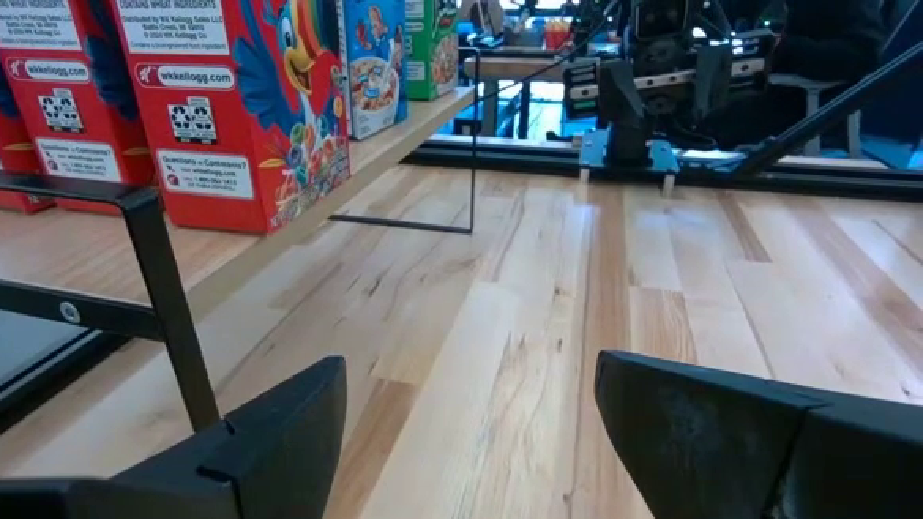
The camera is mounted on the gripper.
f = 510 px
Prompt: Estimate the camera's range to the red box at [56, 37].
A: 28.3 cm
B: 16.4 cm
Response: B

Prompt: Estimate the camera's range to the blue cereal box at [374, 48].
A: 60.8 cm
B: 6.9 cm
C: 14.3 cm
D: 29.5 cm
Response: D

Prompt: Exercise: find the lateral displacement from the fingertips to the red box at [56, 37].
A: right by 12.9 cm
B: left by 12.9 cm
Response: B

Prompt: Is the blue cereal box at [374, 48] leftward or rightward of the gripper?
A: left
B: right
Response: A

